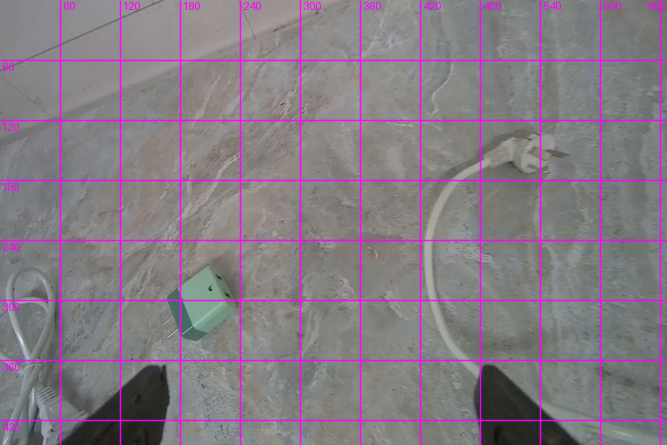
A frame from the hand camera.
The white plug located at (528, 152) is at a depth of 10.8 in.
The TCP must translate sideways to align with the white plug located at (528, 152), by 6.9 in to the right.
